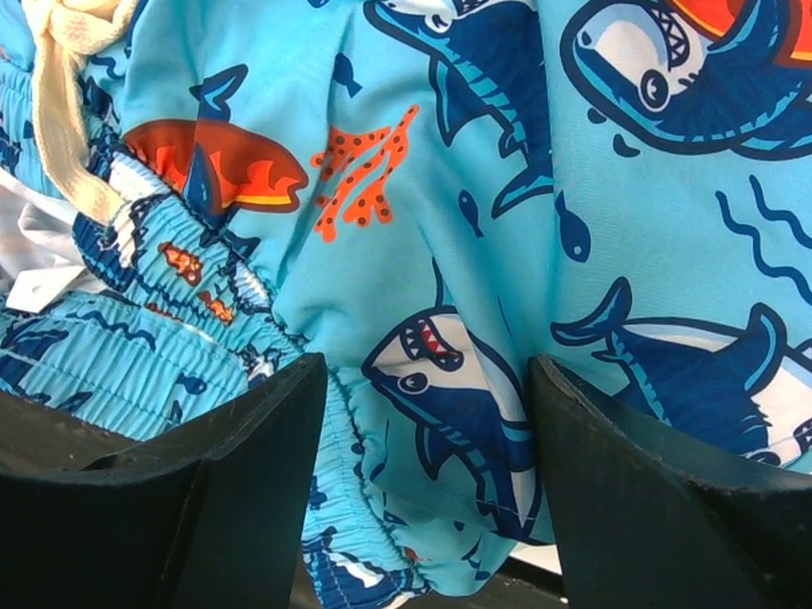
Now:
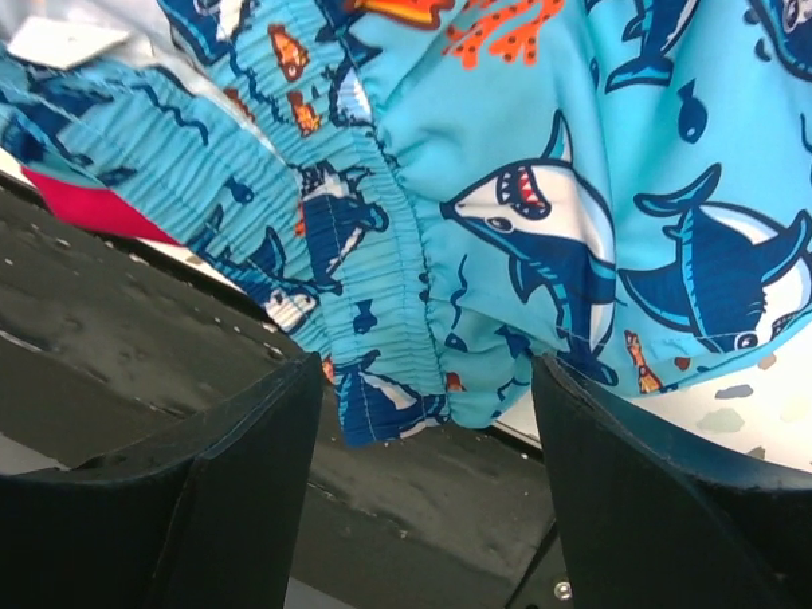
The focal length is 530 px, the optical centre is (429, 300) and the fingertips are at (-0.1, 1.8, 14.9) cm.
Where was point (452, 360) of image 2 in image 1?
[401, 533]
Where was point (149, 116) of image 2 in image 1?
[99, 338]
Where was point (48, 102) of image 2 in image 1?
[14, 353]
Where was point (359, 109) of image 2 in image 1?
[256, 296]
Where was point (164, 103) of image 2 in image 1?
[112, 323]
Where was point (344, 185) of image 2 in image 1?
[270, 365]
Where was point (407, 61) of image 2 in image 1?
[282, 243]
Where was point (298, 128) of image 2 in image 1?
[219, 320]
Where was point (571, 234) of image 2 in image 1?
[483, 385]
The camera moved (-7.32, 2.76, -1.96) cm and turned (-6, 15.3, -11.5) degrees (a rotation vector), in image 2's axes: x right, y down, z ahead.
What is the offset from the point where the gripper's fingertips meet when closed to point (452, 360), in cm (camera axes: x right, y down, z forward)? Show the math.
In image 1: (401, 533)
Lens distortion: small
With the camera's turn undone = (401, 533) rotated by (6, -15.3, 11.5) degrees = (216, 457)
Disparity in x = 216 − 452 = -236 px
Pixels from centre = 216 − 429 = -213 px
Depth = (focal length × move right − pixels from centre × move ahead) / disparity = (530 × (-7.32) − (-213) × (-1.96)) / (-236) = (-3879.6 − 417.48) / (-236) = -4297.08 / (-236) = 18.2 cm
Right of the camera = (x − centre x) × depth / focal length = (452 − 429) × 18.2 / 530 = 0.8 cm
Down from the camera = (y − centre y) × depth / focal length = (360 − 300) × 18.2 / 530 = 2.1 cm
From the fingertips = (right, down, depth) − fingertips = (0.8, 2.1, 18.2) − (-0.1, 1.8, 14.9) = (0.9, 0.3, 3.3) cm
Would the fingertips close on that exact spot? no
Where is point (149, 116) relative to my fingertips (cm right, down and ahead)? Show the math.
In image 1: (99, 338)
Lens distortion: small
With the camera's turn undone = (99, 338) rotated by (6, -15.3, 11.5) degrees = (-140, 185)
Disparity in x = -140 − 149 = -289 px
Pixels from centre = -140 − 429 = -569 px
Depth = (focal length × move right − pixels from centre × move ahead) / disparity = (530 × (-7.32) − (-569) × (-1.96)) / (-289) = (-3879.6 − 1115.24) / (-289) = -4994.84 / (-289) = 17.3 cm
Right of the camera ≈ -9.3 cm
Down from the camera ≈ -6.1 cm
From the fingertips = (right, down, depth) − fingertips = (-9.3, -6.1, 17.3) − (-0.1, 1.8, 14.9) = (-9.2, -7.9, 2.4) cm
Would the fingertips close on that exact spot? no
